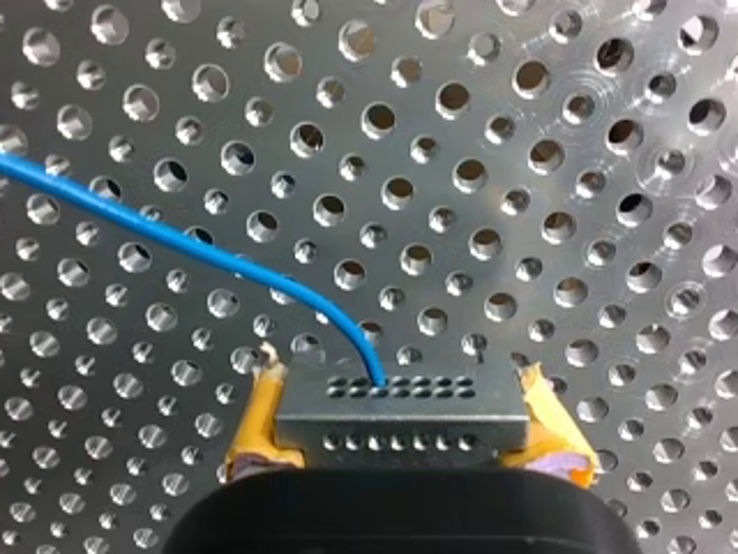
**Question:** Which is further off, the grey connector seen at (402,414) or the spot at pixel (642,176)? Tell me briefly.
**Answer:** Farther: the spot at pixel (642,176)

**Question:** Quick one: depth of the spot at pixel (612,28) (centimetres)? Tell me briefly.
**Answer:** Looks like 17.0 centimetres.

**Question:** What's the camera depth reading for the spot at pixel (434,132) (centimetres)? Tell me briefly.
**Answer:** About 18.3 centimetres.

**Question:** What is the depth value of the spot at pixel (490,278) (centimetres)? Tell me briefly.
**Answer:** Roughly 19.8 centimetres from the viewpoint.

